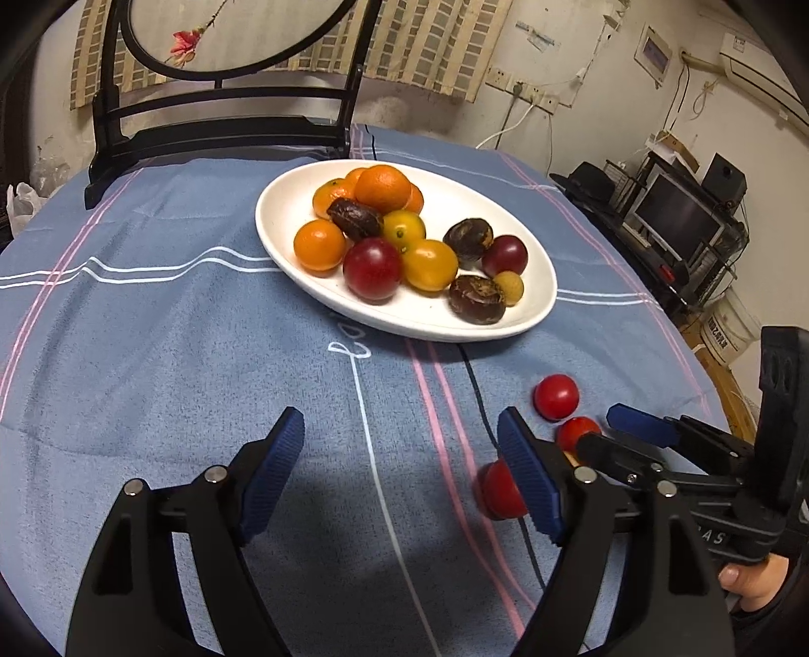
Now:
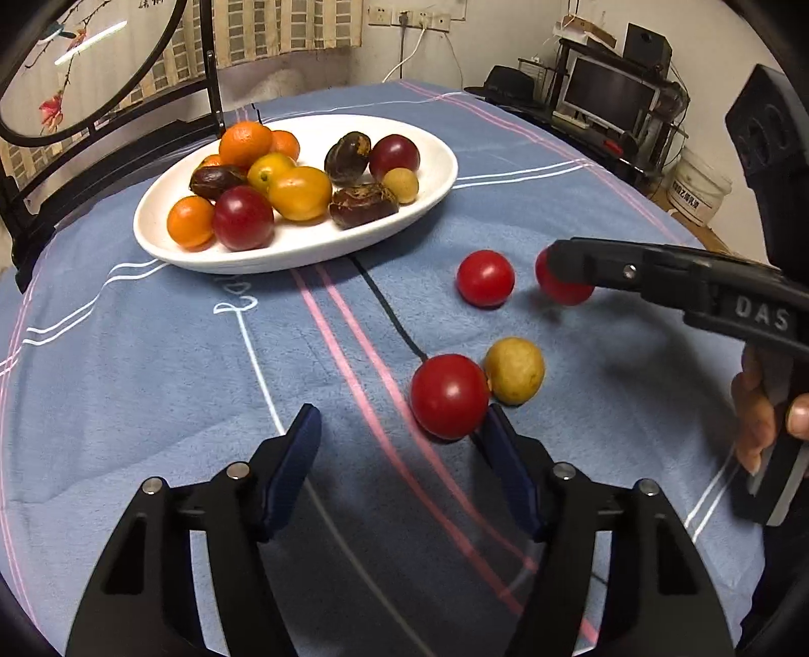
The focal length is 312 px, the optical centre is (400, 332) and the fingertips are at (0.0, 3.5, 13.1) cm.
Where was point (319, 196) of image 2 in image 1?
[446, 275]
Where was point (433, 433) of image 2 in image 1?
[494, 512]
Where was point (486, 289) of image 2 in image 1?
[556, 407]
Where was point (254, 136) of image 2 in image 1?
[396, 185]
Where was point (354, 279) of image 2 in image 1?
[457, 364]
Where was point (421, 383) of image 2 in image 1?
[493, 471]
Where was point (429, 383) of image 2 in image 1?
[499, 473]
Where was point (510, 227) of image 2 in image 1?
[578, 351]
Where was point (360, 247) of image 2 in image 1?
[471, 340]
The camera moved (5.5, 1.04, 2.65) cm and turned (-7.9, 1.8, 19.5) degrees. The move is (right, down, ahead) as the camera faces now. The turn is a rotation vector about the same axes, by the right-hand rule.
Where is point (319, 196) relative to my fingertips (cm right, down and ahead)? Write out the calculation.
Match in image 1: (446, 275)
Lens distortion: too large to triangulate
Depth ≈ 17.1 cm
Right of the camera ≈ -4.9 cm
Down from the camera ≈ -8.2 cm
From the fingertips = (right, down, depth) − fingertips = (-4.9, -8.2, 17.1) − (0.0, 3.5, 13.1) = (-4.9, -11.7, 4.0) cm
Between the fingers? no
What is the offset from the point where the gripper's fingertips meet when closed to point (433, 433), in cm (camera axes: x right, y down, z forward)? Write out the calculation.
Match in image 1: (494, 512)
Lens distortion: too large to triangulate
Depth ≈ 11.2 cm
Right of the camera ≈ 1.3 cm
Down from the camera ≈ 3.8 cm
From the fingertips = (right, down, depth) − fingertips = (1.3, 3.8, 11.2) − (0.0, 3.5, 13.1) = (1.3, 0.3, -1.9) cm
Between the fingers? yes
